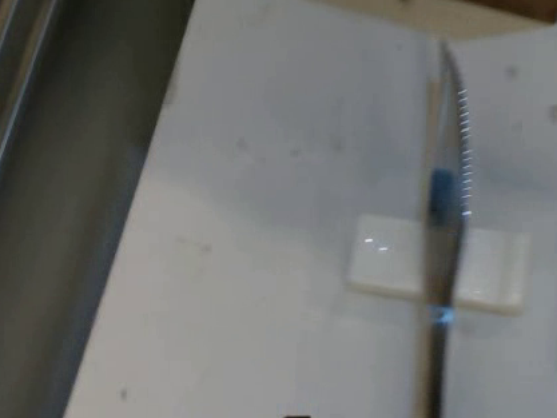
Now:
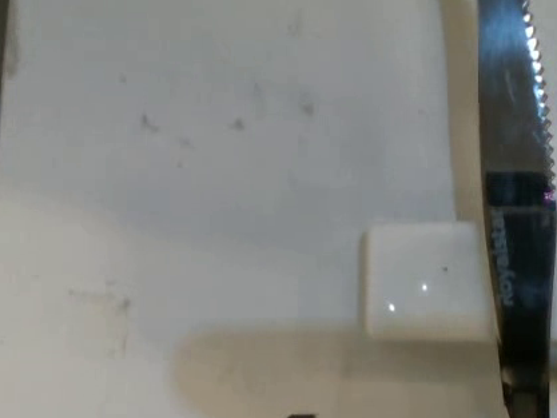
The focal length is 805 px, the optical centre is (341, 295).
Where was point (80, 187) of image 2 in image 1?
[194, 178]
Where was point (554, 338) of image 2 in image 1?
[458, 296]
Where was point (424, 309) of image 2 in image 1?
[384, 269]
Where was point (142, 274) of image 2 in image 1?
[220, 234]
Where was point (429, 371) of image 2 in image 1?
[384, 316]
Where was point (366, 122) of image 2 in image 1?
[372, 161]
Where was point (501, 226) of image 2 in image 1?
[435, 224]
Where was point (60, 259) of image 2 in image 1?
[173, 219]
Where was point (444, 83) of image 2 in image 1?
[422, 145]
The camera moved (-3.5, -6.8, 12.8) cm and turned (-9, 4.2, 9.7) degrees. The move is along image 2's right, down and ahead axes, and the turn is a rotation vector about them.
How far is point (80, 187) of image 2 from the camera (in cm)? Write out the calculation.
In image 1: (194, 178)
Lens distortion: small
With the camera's turn undone = (194, 178) rotated by (9, -4.2, -9.7) degrees = (96, 76)
Disparity in y = 76 − 187 = -111 px
Pixels from centre = 76 − 295 = -219 px
Depth = (focal length × move down − pixels from centre × move ahead) / disparity = (805 × (-6.8) − (-219) × 12.8) / (-111) = (-5474 − (-2803.2)) / (-111) = -2670.8 / (-111) = 24.1 cm
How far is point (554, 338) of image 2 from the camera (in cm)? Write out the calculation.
In image 1: (458, 296)
Lens distortion: small
With the camera's turn undone = (458, 296) rotated by (9, -4.2, -9.7) degrees = (387, 155)
Disparity in y = 155 − 338 = -183 px
Pixels from centre = 155 − 295 = -140 px
Depth = (focal length × move down − pixels from centre × move ahead) / disparity = (805 × (-6.8) − (-140) × 12.8) / (-183) = (-5474 − (-1792)) / (-183) = -3682 / (-183) = 20.1 cm
